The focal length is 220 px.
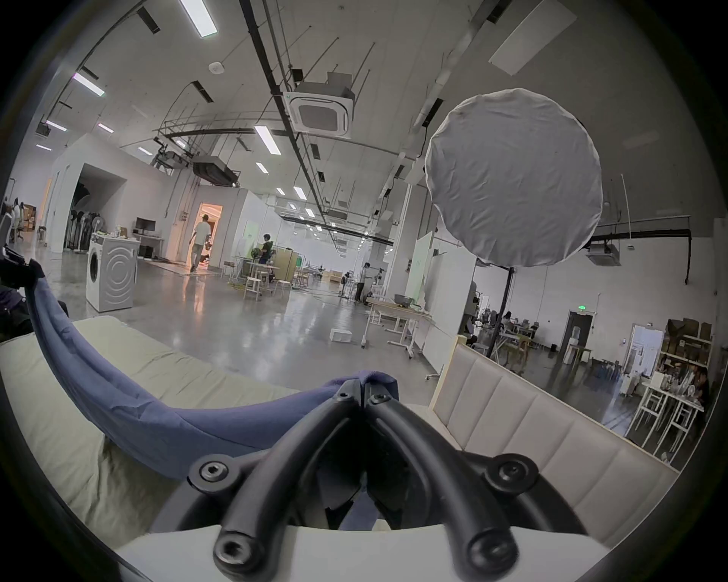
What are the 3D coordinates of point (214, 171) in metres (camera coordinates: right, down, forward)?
(-4.583, -3.653, 4.868)

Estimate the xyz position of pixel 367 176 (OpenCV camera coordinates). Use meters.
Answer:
(0.127, -3.905, 6.686)

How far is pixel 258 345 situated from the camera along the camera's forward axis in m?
2.286

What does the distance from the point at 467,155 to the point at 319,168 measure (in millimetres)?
7293

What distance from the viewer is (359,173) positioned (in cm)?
664.1

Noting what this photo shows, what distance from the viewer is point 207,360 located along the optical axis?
5.125 ft

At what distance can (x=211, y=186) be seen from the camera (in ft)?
18.470

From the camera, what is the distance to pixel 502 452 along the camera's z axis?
444mm

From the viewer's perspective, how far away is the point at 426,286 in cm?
392.4

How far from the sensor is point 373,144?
530.3cm

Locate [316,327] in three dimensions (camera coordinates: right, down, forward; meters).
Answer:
(-0.831, 0.631, 3.675)

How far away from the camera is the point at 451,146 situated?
2.468 ft

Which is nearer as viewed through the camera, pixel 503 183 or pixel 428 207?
pixel 503 183

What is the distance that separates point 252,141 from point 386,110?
418.3 centimetres

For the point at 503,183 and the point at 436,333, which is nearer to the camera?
the point at 503,183

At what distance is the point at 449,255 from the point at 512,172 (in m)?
2.682

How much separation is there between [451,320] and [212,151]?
813.7 centimetres

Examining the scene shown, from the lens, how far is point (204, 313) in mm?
2639

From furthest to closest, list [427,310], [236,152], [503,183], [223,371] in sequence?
[236,152], [427,310], [223,371], [503,183]

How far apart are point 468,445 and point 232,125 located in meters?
7.157

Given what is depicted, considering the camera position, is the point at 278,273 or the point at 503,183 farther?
the point at 278,273

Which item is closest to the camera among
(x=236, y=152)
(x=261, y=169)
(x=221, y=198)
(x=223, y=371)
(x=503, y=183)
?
(x=503, y=183)

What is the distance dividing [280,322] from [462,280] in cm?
287.4
